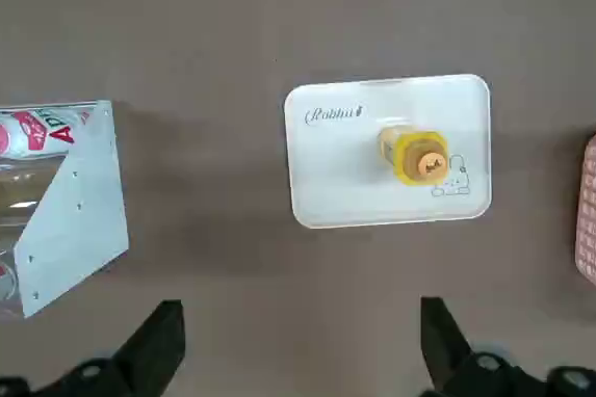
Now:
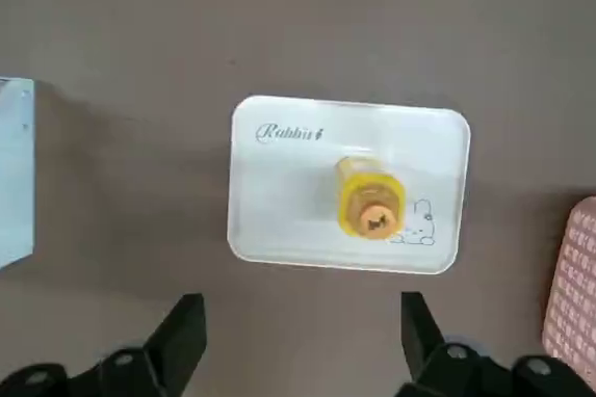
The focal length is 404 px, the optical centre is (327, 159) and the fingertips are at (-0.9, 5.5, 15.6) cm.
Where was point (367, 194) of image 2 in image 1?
[419, 147]
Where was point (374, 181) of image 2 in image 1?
[421, 137]
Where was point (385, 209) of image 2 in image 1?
[437, 155]
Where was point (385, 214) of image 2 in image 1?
[437, 159]
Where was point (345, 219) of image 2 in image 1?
[402, 172]
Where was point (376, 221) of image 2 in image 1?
[431, 165]
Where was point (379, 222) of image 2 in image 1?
[434, 165]
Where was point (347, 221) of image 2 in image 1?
[404, 174]
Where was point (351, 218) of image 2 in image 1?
[407, 170]
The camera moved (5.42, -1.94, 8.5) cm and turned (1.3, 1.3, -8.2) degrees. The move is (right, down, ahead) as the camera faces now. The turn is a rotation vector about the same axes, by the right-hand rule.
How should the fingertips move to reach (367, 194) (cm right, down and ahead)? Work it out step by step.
In image 1: (419, 147)
Lens distortion: small
With the camera's turn undone = (419, 147) rotated by (-1.3, -1.3, 8.2) degrees = (410, 169)
Disparity in x = 410 - 367 = 43 px
Pixels from centre = 410 - 327 = 83 px
Depth = (focal length · move right - pixels from centre · move ahead) / disparity = (404 · 5.42 - 83 · 8.5) / 43 = (2189.68 - 705.5) / 43 = 1484.18 / 43 = 34.5 cm
Right of the camera = (x - centre x) · depth / focal length = (367 - 327) · 34.5 / 404 = 3.4 cm
Down from the camera = (y - centre y) · depth / focal length = (194 - 159) · 34.5 / 404 = 3.0 cm
Offset = (right, down, depth) - fingertips = (3.4, 3.0, 34.5) - (-0.9, 5.5, 15.6) = (4.3, -2.5, 18.9) cm
Between the fingers? no
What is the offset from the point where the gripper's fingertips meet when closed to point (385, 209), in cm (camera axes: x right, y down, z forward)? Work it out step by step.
In image 1: (437, 155)
Lens distortion: small
With the camera's turn undone = (437, 155) rotated by (-1.3, -1.3, 8.2) degrees = (426, 179)
Disparity in x = 426 - 385 = 41 px
Pixels from centre = 426 - 327 = 99 px
Depth = (focal length · move right - pixels from centre · move ahead) / disparity = (404 · 5.42 - 99 · 8.5) / 41 = (2189.68 - 841.5) / 41 = 1348.18 / 41 = 32.9 cm
Right of the camera = (x - centre x) · depth / focal length = (385 - 327) · 32.9 / 404 = 4.7 cm
Down from the camera = (y - centre y) · depth / focal length = (209 - 159) · 32.9 / 404 = 4.1 cm
Offset = (right, down, depth) - fingertips = (4.7, 4.1, 32.9) - (-0.9, 5.5, 15.6) = (5.6, -1.4, 17.3) cm
Between the fingers? no
